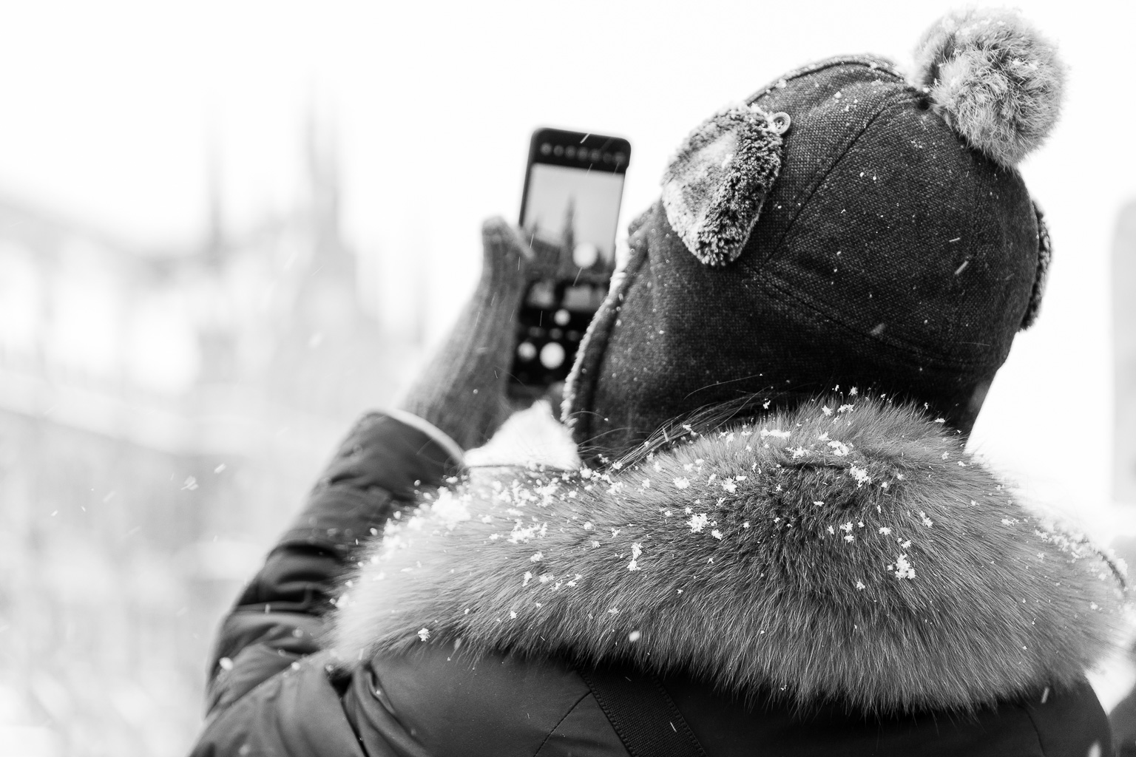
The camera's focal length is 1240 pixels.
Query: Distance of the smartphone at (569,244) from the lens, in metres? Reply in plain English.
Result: The camera is separated from the smartphone at (569,244) by 0.758 m.
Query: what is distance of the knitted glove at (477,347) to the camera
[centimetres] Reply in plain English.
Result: The distance from the camera to the knitted glove at (477,347) is 71.3 cm.
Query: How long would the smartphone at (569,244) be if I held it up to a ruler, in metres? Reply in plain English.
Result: Tip to tip, the smartphone at (569,244) measures about 0.164 m.
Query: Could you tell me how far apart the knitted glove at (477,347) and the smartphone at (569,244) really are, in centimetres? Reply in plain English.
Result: A string stretched from the knitted glove at (477,347) to the smartphone at (569,244) would measure 9.5 cm.
